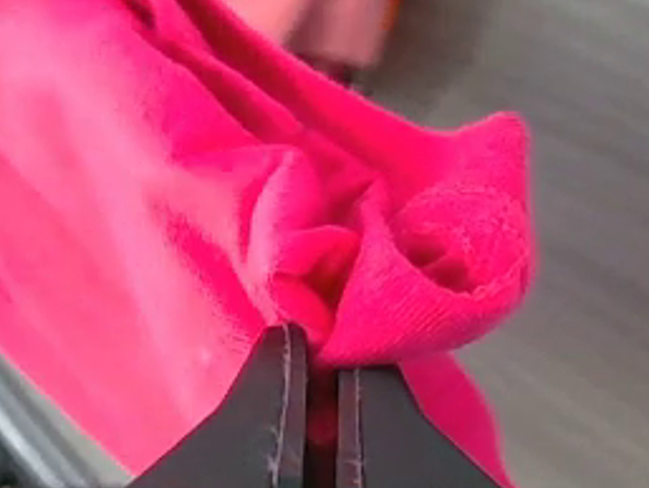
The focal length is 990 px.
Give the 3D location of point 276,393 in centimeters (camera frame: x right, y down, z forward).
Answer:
(-0.5, 1.7, 11.2)

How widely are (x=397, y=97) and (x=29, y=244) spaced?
0.772 ft

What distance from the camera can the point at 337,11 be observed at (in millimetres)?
363

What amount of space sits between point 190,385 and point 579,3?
10.06 inches

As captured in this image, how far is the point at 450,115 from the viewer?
0.39 metres

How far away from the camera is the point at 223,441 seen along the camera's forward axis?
97 millimetres

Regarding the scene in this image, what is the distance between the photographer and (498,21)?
1.242 ft

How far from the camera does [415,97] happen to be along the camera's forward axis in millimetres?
401

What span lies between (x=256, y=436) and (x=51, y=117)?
106 mm

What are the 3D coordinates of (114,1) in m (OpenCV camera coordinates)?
(-0.040, -0.046, 0.188)

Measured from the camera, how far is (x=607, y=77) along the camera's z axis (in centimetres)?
34.8

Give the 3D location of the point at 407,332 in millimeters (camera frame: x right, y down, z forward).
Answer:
(10, 10, 117)

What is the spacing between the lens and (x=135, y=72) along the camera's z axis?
17.0 centimetres

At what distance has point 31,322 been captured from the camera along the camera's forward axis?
0.20 metres

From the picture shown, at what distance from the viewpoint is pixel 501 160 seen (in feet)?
0.45
